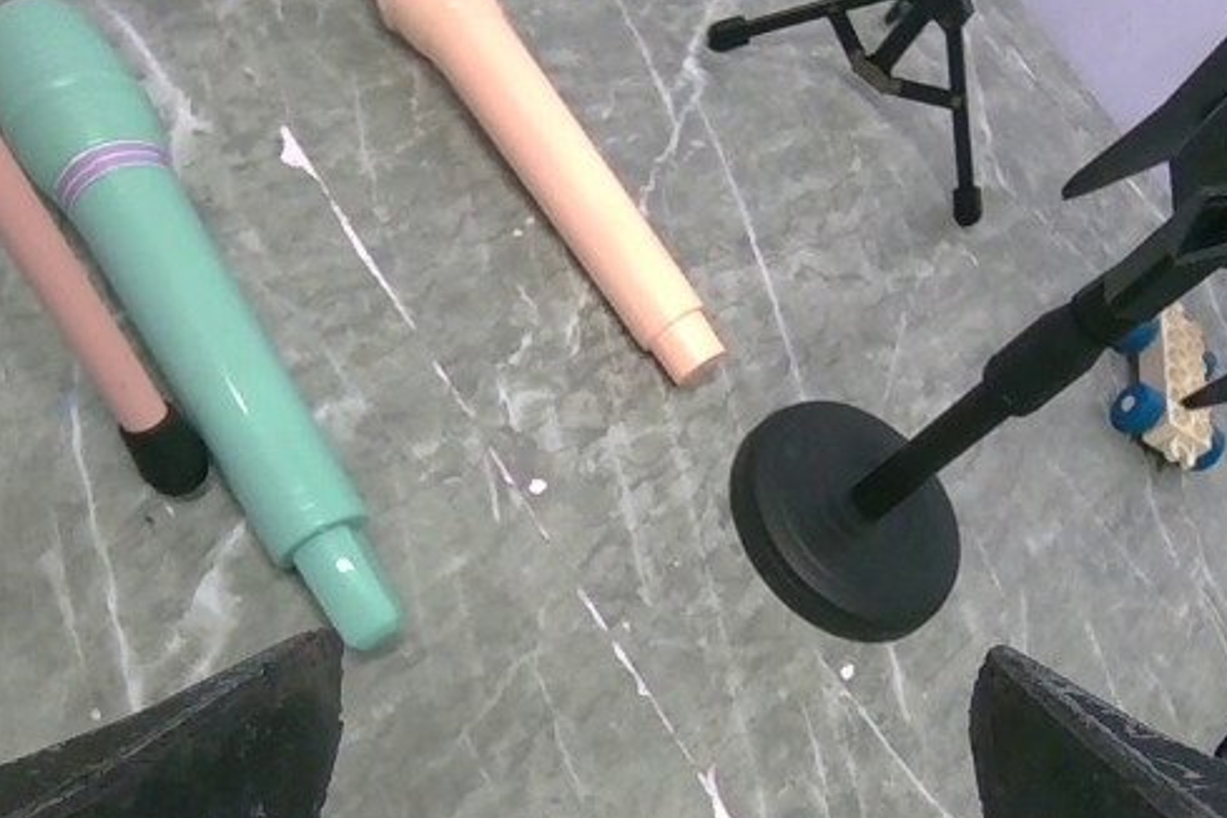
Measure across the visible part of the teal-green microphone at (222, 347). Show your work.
Physical size ≈ 23.3 cm
Edge pixels: (5, 6), (398, 624)
Apparent size = sqrt((398 - 5)^2 + (624 - 6)^2) = 732 px
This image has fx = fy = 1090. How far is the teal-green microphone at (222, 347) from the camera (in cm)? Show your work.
Distance from the camera = focal length * physical size / apparent size = 1090 * 23.3 / 732 = 34.7 cm
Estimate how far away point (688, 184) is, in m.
0.522
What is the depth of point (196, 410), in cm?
33.0
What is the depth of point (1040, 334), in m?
0.356
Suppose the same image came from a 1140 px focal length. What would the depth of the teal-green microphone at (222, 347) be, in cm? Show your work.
Distance from the camera = focal length * physical size / apparent size = 1140 * 23.3 / 732 = 36.3 cm
